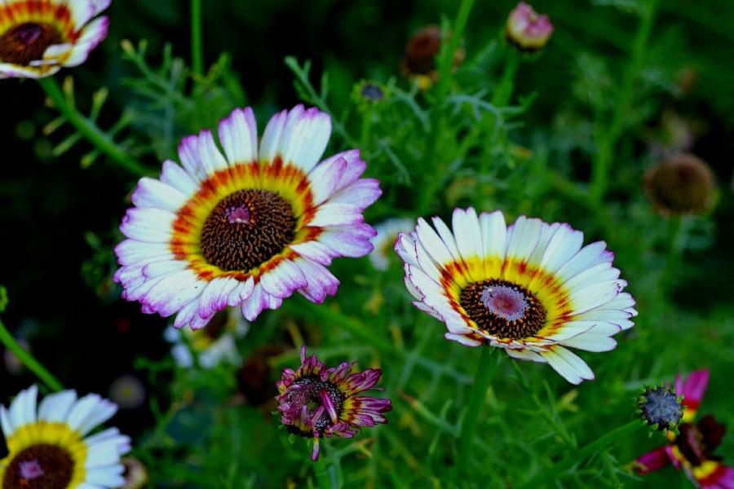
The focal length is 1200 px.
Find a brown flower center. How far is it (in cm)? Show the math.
Position in the image: (247, 230)
Endpoints: (203, 253), (290, 207)
Apparent size = sqrt((290 - 203)^2 + (253 - 207)^2) = 98 px
True size: about 2.3 cm
Depth = focal length * true size / apparent size = 1200 * 2.3 / 98 = 28.2 cm
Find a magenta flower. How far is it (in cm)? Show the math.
Position in the image: (328, 400)
Endpoints: (276, 398), (391, 405)
Apparent size = sqrt((391 - 276)^2 + (405 - 398)^2) = 115 px
True size: about 2.3 cm
Depth = focal length * true size / apparent size = 1200 * 2.3 / 115 = 24.0 cm
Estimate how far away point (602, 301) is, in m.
0.24
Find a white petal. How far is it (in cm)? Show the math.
Position in the image: (305, 138)
Endpoints: (295, 165), (315, 107)
Apparent size = sqrt((315 - 295)^2 + (165 - 107)^2) = 61 px
True size: about 1.4 cm
Depth = focal length * true size / apparent size = 1200 * 1.4 / 61 = 27.5 cm
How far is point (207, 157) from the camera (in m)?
0.28
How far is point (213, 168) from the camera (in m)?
0.28
